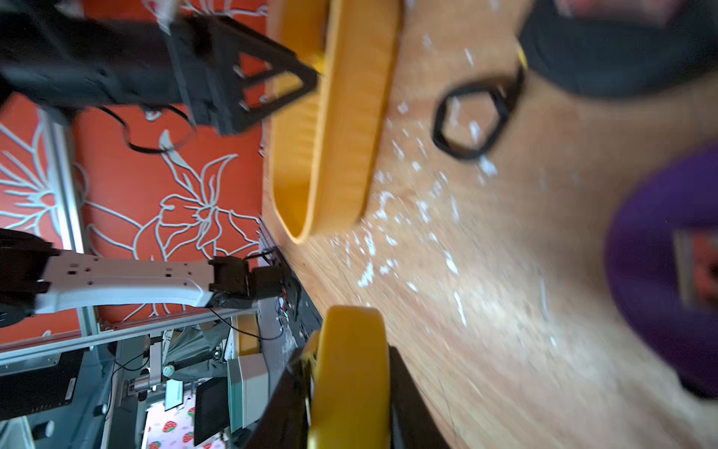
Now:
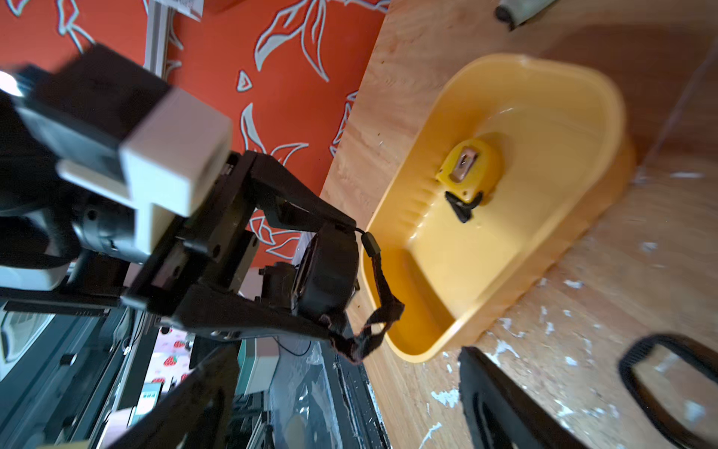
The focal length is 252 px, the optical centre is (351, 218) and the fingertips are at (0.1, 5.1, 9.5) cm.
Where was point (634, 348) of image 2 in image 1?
[437, 115]
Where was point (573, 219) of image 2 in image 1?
[358, 40]
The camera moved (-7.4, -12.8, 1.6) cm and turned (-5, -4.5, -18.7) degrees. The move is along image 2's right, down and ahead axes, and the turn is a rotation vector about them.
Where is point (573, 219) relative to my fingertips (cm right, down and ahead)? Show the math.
Match in image 1: (358, 40)
Lens distortion: small
Without the rotation = (358, 40) rotated by (5, 4.5, 18.7) degrees = (444, 18)
Parallax in y = 18 - 219 = -201 px
Pixels from centre = 18 - 218 = -200 px
Depth = (focal length * move down - pixels from centre * move ahead) / parallax = (252 * (-12.8) - (-200) * 1.6) / (-201) = (-3225.6 - (-320)) / (-201) = -2905.6 / (-201) = 14.5 cm
Right of the camera = (x - centre x) * depth / focal length = (573 - 351) * 14.5 / 252 = 12.8 cm
Down from the camera = (y - centre y) * depth / focal length = (219 - 218) * 14.5 / 252 = 0.1 cm
From the fingertips = (right, down, depth) - fingertips = (12.8, 0.1, 14.5) - (0.1, 5.1, 9.5) = (12.7, -5.0, 5.0) cm
Between the fingers? no
